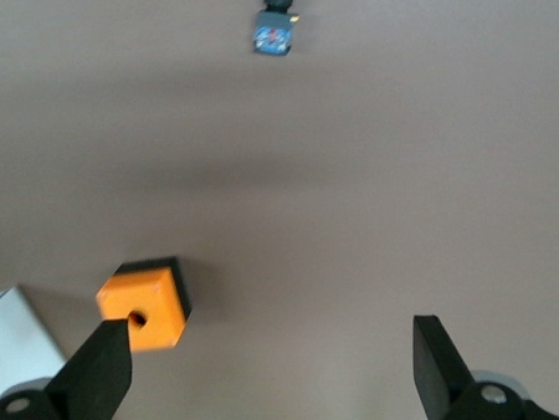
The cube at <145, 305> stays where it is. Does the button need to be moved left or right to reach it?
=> left
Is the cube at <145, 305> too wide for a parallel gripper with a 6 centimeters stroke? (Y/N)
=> Y
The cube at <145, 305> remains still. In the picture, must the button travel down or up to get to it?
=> down
